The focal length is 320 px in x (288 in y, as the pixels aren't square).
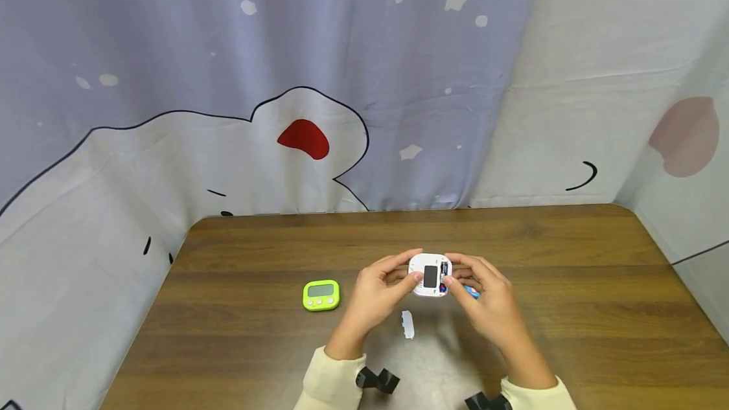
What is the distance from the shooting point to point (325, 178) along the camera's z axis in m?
0.68

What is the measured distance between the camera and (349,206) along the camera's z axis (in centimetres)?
75.6

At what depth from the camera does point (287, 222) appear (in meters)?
0.77

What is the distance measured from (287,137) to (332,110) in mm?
104

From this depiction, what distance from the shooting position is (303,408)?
0.40 m

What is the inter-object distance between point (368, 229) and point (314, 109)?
1.057 ft

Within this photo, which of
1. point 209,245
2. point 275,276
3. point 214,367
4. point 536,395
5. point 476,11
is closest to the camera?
point 536,395

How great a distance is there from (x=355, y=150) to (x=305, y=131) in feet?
0.34

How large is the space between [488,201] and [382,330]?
0.40 metres

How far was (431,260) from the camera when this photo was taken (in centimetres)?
45.7

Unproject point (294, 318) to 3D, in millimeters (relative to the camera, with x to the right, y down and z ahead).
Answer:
(-132, 235, 591)

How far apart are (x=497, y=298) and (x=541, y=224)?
1.246 feet

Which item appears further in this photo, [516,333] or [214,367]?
[214,367]

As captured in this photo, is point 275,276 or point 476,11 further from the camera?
point 275,276

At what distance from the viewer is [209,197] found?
2.460ft

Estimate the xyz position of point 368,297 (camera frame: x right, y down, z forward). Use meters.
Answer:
(0.006, 0.136, 0.421)

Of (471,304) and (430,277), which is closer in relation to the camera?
(471,304)

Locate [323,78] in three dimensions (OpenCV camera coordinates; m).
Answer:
(-0.062, -0.214, 0.489)

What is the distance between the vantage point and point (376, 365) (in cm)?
53.4

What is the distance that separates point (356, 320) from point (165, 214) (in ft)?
1.76

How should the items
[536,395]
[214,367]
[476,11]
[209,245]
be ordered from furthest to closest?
[209,245]
[214,367]
[476,11]
[536,395]

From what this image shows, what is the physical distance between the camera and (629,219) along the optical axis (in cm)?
69.2

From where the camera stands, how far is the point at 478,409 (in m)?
0.40
